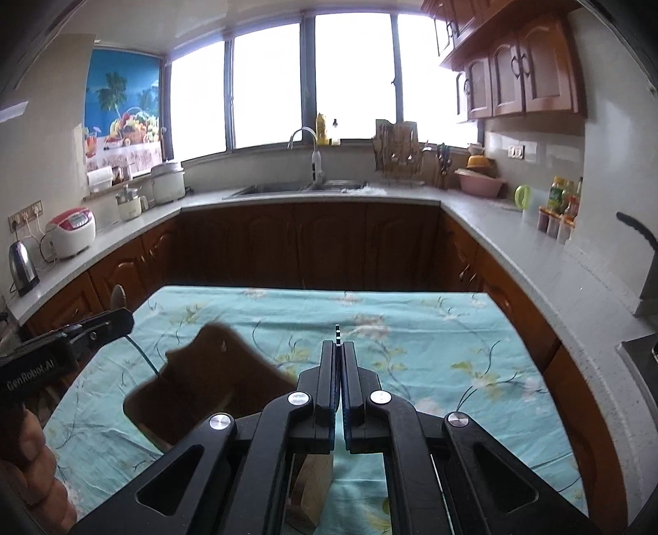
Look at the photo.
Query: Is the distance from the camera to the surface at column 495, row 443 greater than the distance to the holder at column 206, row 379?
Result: no
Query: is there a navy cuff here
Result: no
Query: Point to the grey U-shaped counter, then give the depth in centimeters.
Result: column 514, row 255, 49 cm
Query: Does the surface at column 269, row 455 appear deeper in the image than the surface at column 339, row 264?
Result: no
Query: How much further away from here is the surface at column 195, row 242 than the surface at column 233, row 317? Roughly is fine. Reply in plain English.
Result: It's 86 cm farther away.
